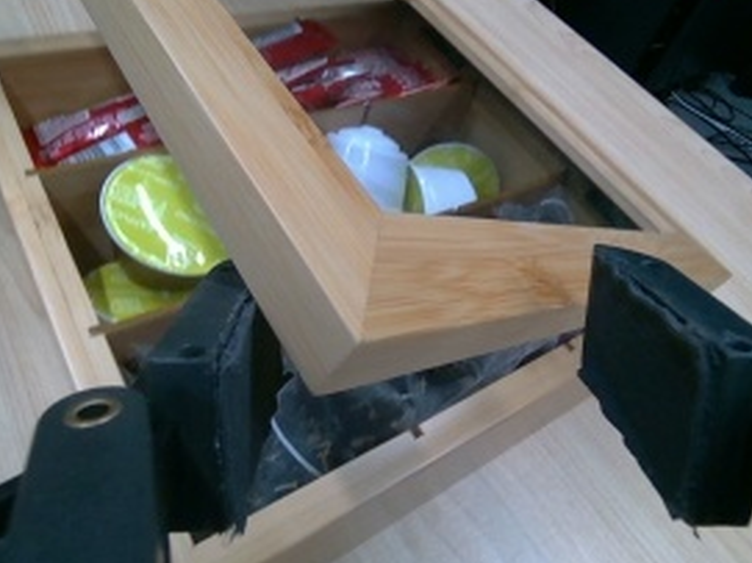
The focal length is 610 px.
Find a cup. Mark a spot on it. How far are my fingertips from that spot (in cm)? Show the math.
Where the fingertips would meet: at (429, 281), depth: about 11.2 cm
Cup: at (367, 151), depth: about 25.4 cm
Ahead = object depth - fingertip depth = 25.4 - 11.2 = 14.2 cm
Right of the fingertips: about -1.5 cm
Down from the fingertips: about -4.7 cm
Total distance = sqrt(ahead^2 + right^2 + down^2) = sqrt(14.2^2 + (-1.5)^2 + (-4.7)^2) = 15.0 cm
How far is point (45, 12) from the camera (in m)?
0.377
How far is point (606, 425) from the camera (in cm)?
28.4
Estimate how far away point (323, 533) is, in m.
0.162
